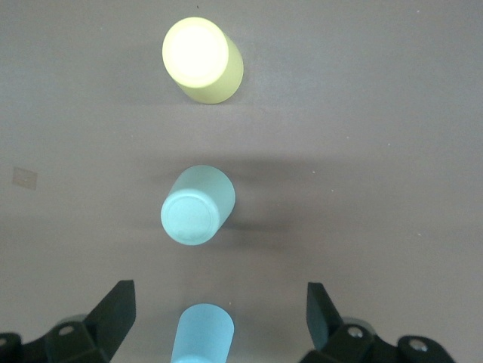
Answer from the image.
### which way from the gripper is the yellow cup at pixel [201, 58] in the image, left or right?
left

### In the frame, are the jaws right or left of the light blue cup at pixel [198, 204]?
right

